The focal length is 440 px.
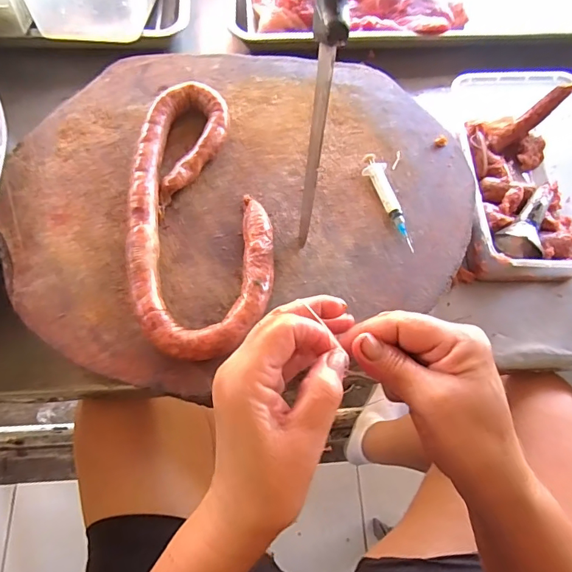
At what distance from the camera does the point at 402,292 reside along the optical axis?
39.4 cm

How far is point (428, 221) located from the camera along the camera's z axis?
16.98 inches

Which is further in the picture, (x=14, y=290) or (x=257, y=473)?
(x=14, y=290)

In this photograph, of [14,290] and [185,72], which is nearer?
[14,290]

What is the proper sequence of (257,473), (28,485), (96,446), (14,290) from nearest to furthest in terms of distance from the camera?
(257,473)
(14,290)
(96,446)
(28,485)

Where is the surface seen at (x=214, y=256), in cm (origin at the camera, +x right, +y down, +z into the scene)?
(-6.6, -2.7, 40.5)

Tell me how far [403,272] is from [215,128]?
234 millimetres

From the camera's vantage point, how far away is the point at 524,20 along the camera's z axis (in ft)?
2.302

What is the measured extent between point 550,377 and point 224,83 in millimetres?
493

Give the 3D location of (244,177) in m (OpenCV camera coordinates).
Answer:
(-0.042, -0.109, 0.441)

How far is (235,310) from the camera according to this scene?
1.192ft

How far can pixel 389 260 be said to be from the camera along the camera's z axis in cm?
40.8

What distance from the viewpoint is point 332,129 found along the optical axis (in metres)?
0.455

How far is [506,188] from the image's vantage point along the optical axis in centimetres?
49.1

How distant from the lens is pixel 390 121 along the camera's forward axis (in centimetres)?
47.3

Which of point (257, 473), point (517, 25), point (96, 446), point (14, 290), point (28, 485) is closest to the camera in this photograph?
point (257, 473)

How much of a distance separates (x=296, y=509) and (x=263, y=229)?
0.801 feet

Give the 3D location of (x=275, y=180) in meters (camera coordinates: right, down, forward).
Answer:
(-0.011, -0.106, 0.438)

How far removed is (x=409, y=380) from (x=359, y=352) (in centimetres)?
3.2

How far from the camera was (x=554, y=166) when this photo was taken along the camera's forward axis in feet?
1.815

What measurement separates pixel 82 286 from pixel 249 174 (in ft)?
0.627

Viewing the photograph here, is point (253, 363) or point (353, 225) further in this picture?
point (353, 225)

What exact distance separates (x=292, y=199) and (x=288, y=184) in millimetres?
20
